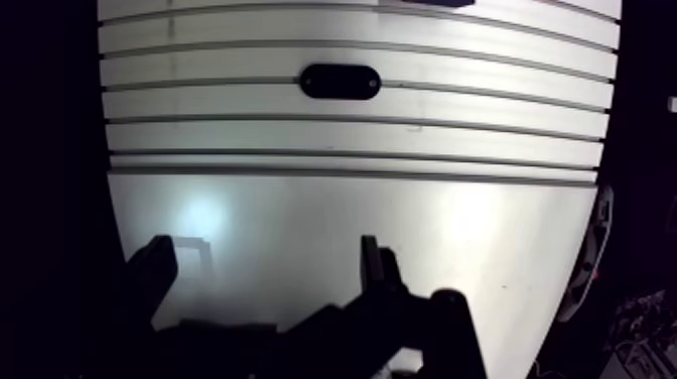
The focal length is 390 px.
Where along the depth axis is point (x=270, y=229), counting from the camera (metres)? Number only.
0.566
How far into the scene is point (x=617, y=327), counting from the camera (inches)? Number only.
71.3
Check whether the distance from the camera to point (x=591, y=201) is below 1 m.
yes
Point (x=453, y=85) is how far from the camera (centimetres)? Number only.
49.5
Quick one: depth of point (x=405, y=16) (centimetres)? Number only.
45.6
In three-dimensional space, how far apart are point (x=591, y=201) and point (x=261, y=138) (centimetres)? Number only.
54.4
